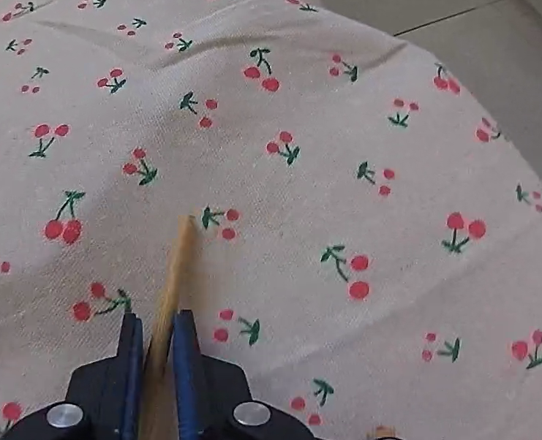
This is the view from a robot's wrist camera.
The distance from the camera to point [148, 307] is 12.6 centimeters.
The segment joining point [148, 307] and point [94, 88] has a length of 8.3 centimeters.
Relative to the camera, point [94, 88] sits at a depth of 15.1 centimeters.
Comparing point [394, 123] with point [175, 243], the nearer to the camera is point [175, 243].
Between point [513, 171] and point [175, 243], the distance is 12.4 centimeters.
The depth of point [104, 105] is 14.7 centimeters.
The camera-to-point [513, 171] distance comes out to 15.0 centimeters.
